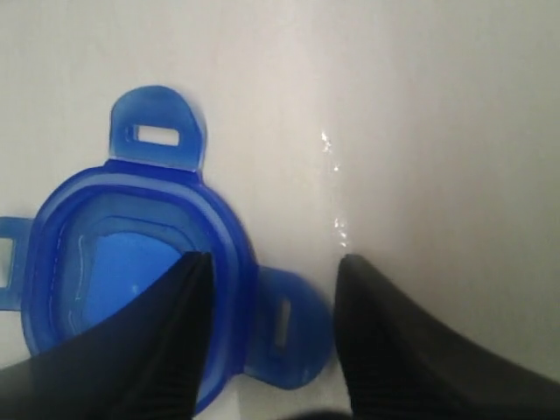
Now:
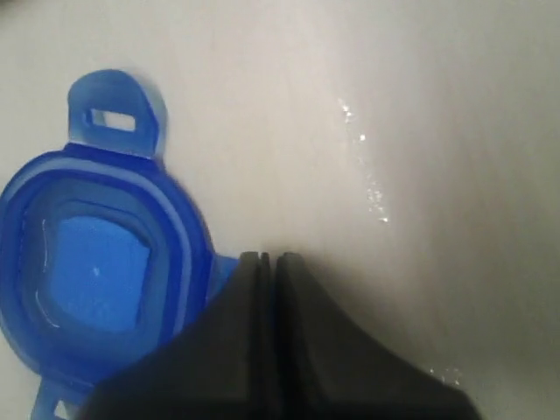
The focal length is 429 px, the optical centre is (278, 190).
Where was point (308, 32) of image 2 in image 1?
[326, 82]
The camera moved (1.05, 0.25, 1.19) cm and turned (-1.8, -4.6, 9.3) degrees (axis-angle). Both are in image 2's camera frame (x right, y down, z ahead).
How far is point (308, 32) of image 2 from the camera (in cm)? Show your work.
Same point in image 1: (326, 82)
Lens distortion: small
With the camera's turn undone = (326, 82) rotated by (1.8, 4.6, -9.3) degrees = (342, 57)
Parallax in x = 342 − 308 = 34 px
Pixels from centre = 342 − 278 = 64 px
Depth = (focal length × move right − pixels from centre × move ahead) ÷ parallax = (429 × 1.05 − 64 × 1.19) ÷ 34 = (450.45 − 76.16) ÷ 34 = 374.29 ÷ 34 = 11.0 cm
